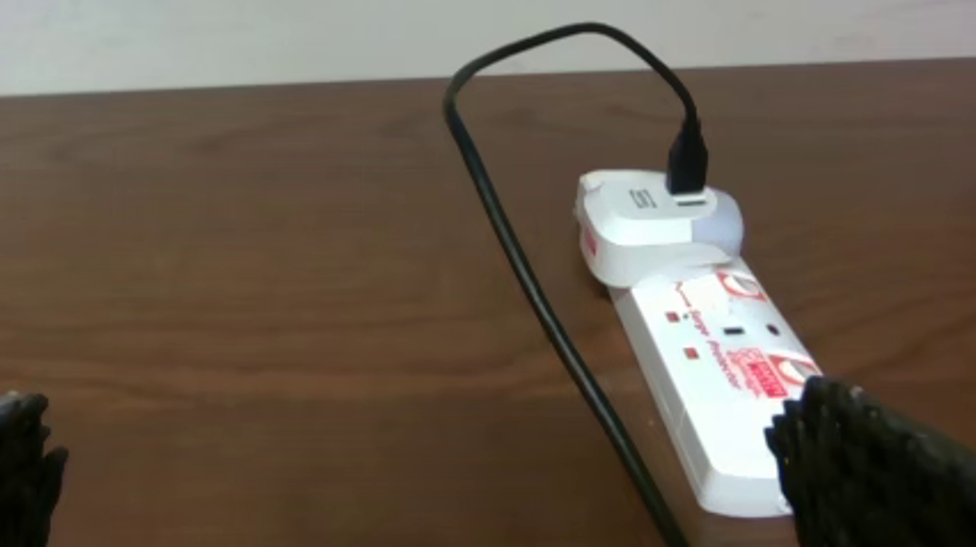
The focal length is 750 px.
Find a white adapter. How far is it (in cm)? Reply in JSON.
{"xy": [727, 362], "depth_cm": 29.3}
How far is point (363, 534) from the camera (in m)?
0.262
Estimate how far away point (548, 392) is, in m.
0.315
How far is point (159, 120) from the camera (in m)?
0.567
